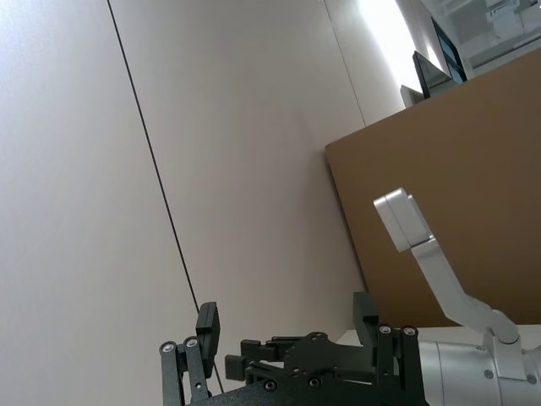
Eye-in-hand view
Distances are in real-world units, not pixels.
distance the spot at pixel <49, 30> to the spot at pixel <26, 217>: 296mm
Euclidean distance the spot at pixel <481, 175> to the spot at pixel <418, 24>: 2258mm
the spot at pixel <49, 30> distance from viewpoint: 510mm
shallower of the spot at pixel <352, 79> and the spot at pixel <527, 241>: The spot at pixel <527, 241>
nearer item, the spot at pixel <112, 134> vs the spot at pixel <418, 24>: The spot at pixel <112, 134>
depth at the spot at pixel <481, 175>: 765mm
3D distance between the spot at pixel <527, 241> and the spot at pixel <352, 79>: 868mm
